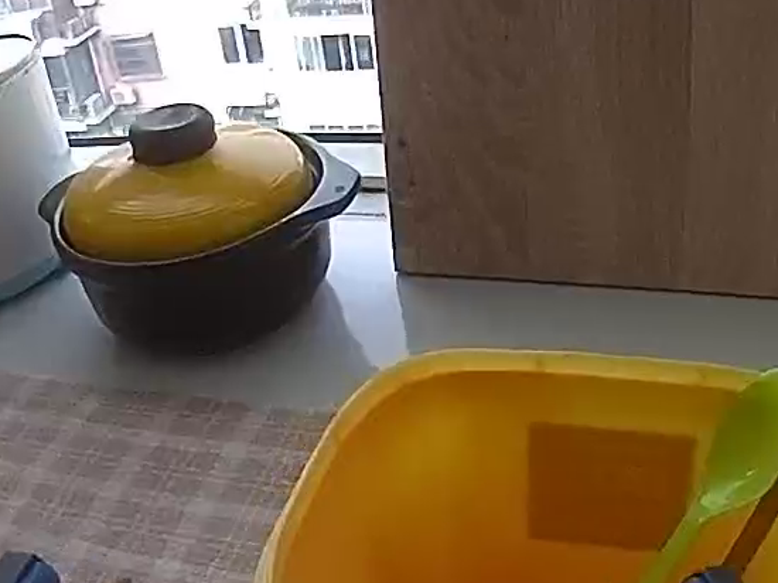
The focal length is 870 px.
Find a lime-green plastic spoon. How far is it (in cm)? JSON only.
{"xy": [756, 428], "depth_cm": 21.4}
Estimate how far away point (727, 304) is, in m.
0.474
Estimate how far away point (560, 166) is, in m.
0.474
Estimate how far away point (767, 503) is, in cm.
20.7
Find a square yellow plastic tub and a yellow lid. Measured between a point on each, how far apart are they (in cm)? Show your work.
Square yellow plastic tub: pixel (480, 498), depth ≈ 26.6 cm
Yellow lid: pixel (197, 186), depth ≈ 46.0 cm
Offset in the image plane ≈ 17.9 cm
Depth offset = 46.0 − 26.6 = 19.4 cm
Straight-line distance = √(offset in the image plane² + depth offset²) = √(17.9² + 19.4²) = 26.4 cm
